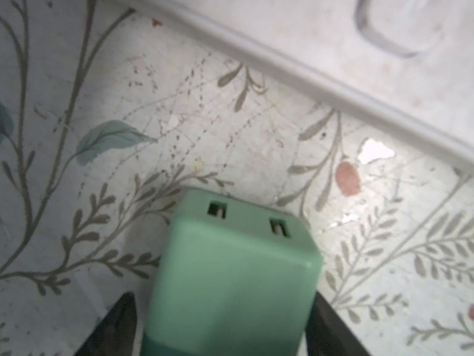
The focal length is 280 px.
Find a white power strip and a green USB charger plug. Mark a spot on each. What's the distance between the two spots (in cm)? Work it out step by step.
White power strip: pixel (295, 9), depth ≈ 5.5 cm
Green USB charger plug: pixel (232, 274), depth ≈ 7.0 cm
Offset in the image plane ≈ 5.6 cm
Depth offset = 7.0 - 5.5 = 1.5 cm
Straight-line distance = √(offset in the image plane² + depth offset²) = √(5.6² + 1.5²) = 5.8 cm
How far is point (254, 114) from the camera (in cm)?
8.8
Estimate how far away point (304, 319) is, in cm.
7.1
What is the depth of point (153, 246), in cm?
9.8
